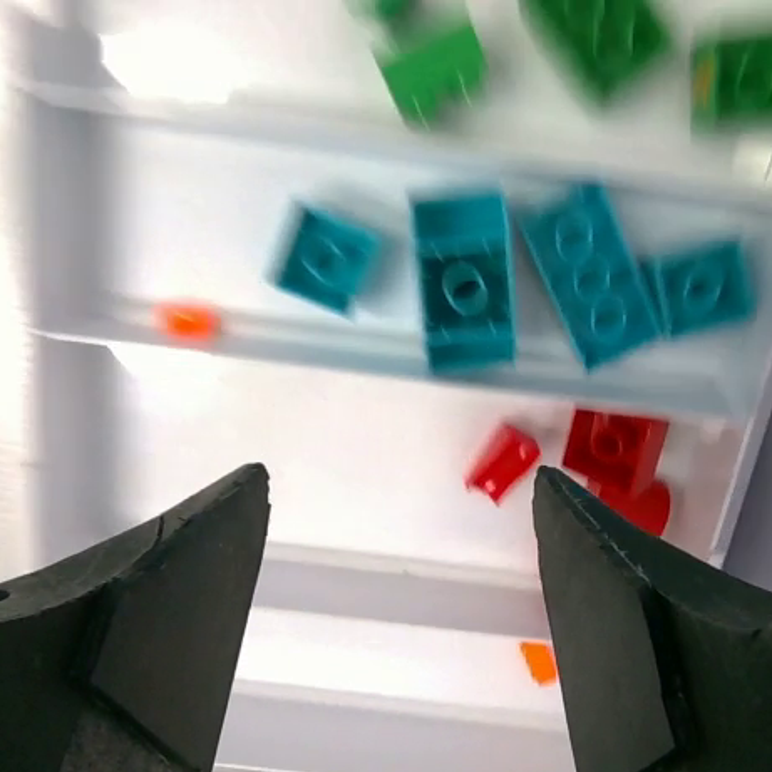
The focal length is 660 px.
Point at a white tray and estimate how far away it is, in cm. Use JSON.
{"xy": [384, 679], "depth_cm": 31.9}
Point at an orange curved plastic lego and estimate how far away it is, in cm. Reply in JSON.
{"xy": [186, 322], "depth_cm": 25.4}
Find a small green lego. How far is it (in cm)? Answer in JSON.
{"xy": [749, 79], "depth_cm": 21.4}
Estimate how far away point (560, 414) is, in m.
0.272
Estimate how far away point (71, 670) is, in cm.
6.8
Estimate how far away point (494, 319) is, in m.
0.225
